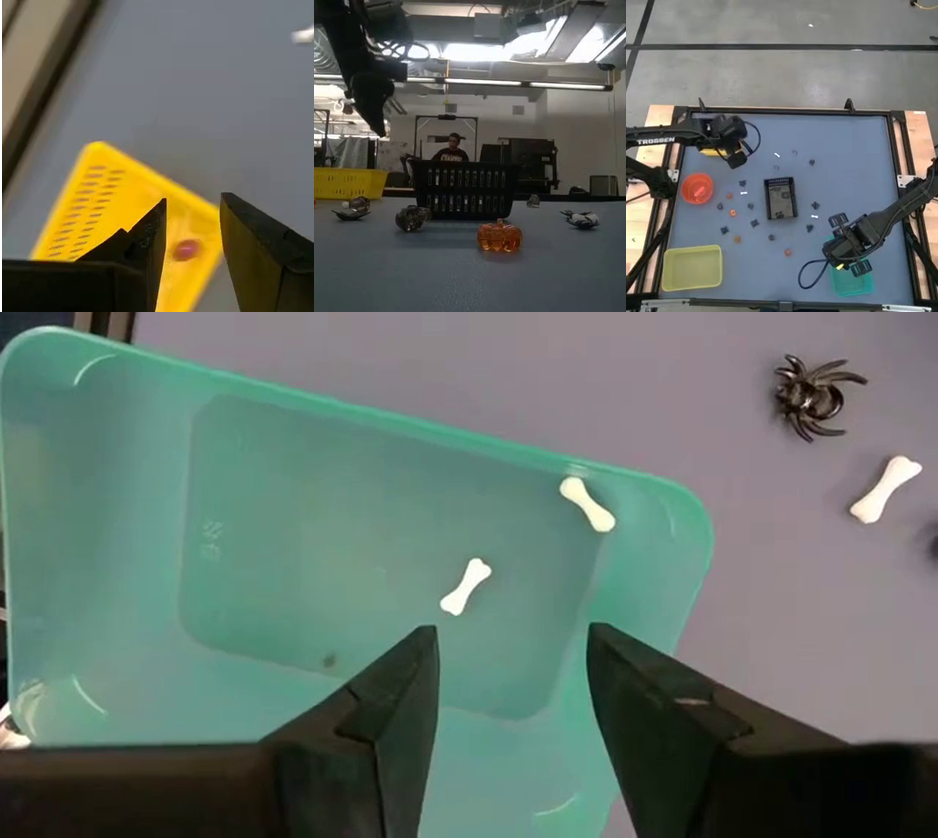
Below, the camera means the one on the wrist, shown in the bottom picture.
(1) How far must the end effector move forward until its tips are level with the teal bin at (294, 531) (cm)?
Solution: 9.3
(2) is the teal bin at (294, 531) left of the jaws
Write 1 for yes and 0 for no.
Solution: 1
